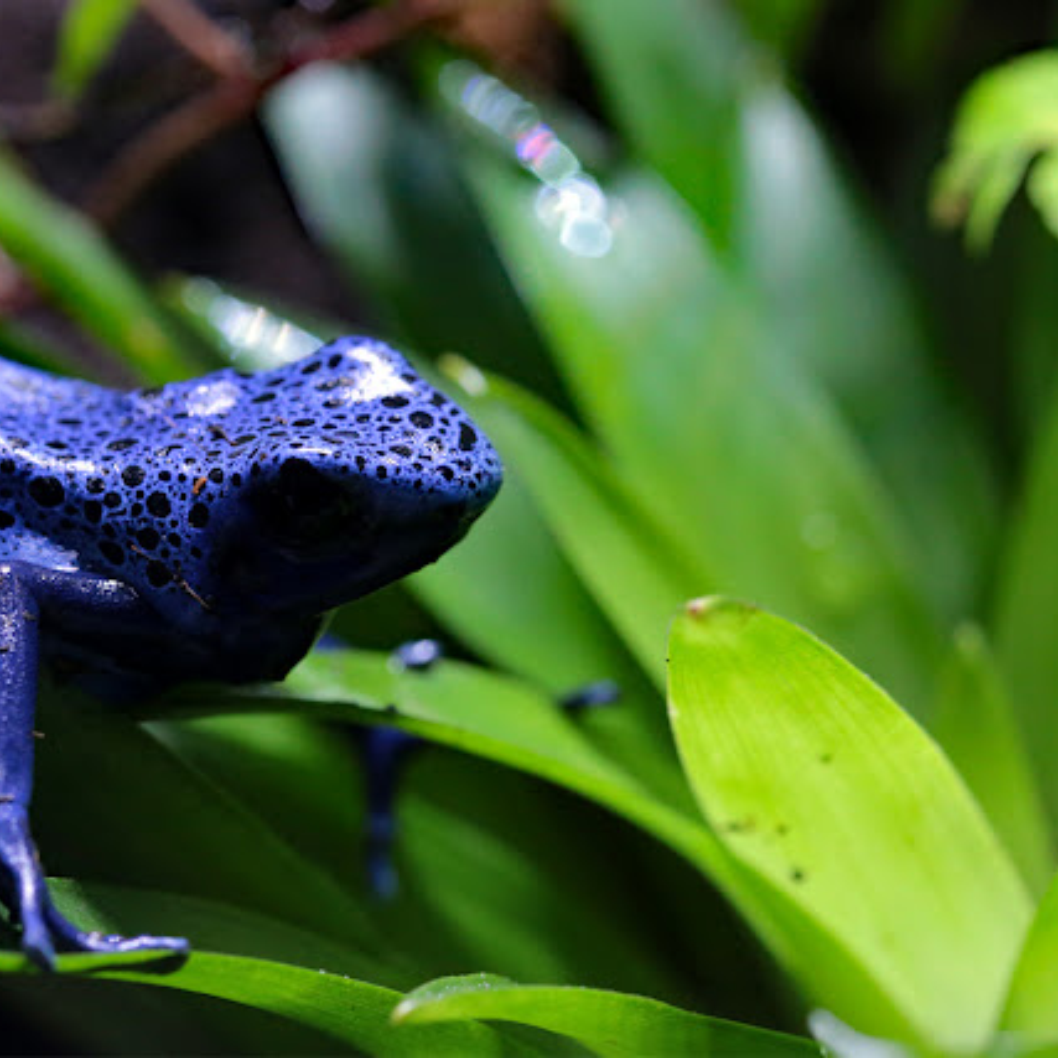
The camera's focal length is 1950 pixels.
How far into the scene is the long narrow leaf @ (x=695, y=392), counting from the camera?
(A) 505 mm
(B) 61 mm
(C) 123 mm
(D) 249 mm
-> C
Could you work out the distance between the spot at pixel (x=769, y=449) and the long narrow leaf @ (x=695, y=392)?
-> 6 mm
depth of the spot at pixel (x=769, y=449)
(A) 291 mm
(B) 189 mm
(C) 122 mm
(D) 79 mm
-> C
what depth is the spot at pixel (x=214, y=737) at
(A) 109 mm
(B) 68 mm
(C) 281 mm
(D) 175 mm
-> A
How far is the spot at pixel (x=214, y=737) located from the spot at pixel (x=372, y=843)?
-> 12 mm
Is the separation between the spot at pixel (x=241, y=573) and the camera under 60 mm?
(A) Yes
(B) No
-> B
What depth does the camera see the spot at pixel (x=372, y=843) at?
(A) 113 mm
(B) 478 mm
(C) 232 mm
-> A
